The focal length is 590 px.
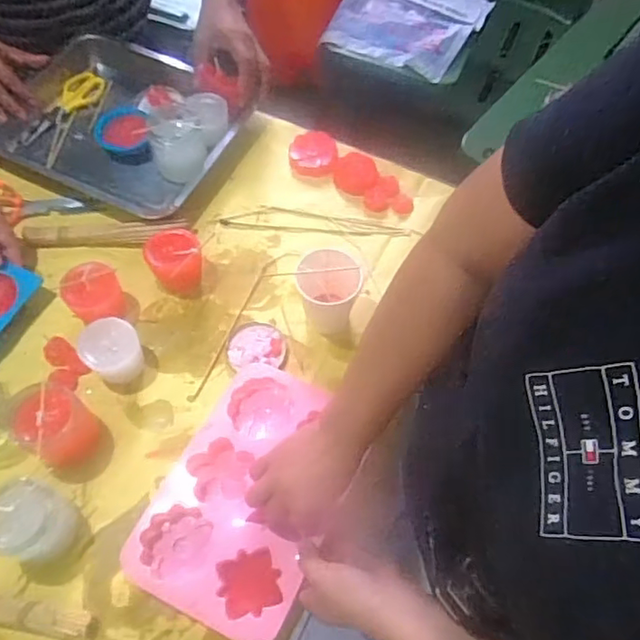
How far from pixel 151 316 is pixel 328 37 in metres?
0.612

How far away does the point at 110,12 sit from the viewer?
927mm

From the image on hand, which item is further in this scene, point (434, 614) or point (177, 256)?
point (177, 256)

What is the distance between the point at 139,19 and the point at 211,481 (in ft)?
2.538

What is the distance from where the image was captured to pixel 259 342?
0.688m

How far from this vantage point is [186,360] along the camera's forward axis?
0.689m

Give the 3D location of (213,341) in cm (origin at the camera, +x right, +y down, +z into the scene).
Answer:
(-12.6, 2.6, 69.9)

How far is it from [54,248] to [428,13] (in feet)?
2.538

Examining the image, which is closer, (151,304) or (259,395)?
(259,395)

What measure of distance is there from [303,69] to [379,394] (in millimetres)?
1010

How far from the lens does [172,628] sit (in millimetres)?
552

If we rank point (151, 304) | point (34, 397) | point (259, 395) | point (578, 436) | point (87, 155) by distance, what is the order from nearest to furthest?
point (578, 436)
point (34, 397)
point (259, 395)
point (151, 304)
point (87, 155)

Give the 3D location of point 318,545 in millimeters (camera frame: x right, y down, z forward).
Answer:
(-1, 220, 560)

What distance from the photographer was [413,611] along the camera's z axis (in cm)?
46.2

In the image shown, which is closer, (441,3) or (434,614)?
(434,614)

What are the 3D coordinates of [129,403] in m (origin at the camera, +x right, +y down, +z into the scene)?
(-0.213, 0.094, 0.656)

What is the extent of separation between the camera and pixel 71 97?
0.872 m

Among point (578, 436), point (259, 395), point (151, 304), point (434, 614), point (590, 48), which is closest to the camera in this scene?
point (578, 436)

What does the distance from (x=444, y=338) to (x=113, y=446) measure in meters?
0.387

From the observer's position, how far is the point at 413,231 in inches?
30.17

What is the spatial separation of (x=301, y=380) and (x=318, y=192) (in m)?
0.279

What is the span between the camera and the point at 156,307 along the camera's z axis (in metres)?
0.718

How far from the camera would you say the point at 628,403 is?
0.825 ft
